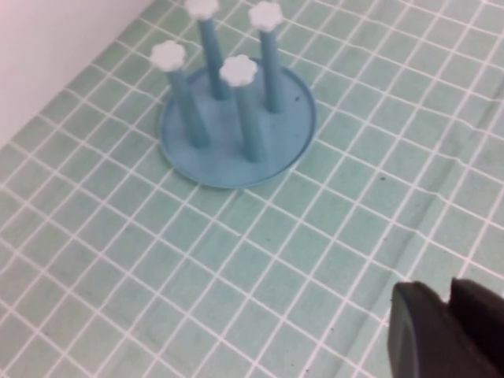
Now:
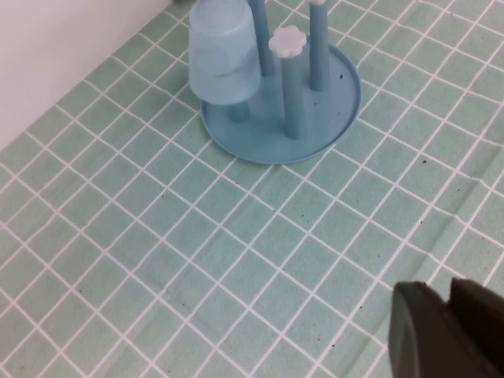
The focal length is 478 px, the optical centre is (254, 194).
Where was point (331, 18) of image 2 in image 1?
[283, 41]
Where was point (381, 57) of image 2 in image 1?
[334, 78]
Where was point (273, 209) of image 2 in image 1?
[239, 235]
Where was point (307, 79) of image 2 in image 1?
[263, 101]
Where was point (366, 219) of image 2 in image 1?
[331, 239]
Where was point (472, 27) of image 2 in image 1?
[419, 44]
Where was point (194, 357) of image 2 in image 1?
out of view
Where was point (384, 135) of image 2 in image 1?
[342, 154]
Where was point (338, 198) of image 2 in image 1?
[302, 220]
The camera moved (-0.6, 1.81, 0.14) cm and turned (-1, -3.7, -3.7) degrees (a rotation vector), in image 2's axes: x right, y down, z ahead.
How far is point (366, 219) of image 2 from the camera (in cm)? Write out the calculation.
In image 1: (331, 239)
Lens distortion: small
Without the rotation = (331, 239) rotated by (1, 3.7, 3.7) degrees = (360, 237)
Shift in y = 237 - 219 = 18 px
Pixels from centre = 237 - 194 = 43 px
Depth = (focal length * move down - pixels from centre * move ahead) / shift = (478 * 1.81 - 43 * 0.14) / 18 = (865.18 - 6.02) / 18 = 859.16 / 18 = 47.7 cm
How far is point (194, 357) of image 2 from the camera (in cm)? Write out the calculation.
In image 1: out of view, so can't triangulate
Estimated depth ≈ 43.8 cm
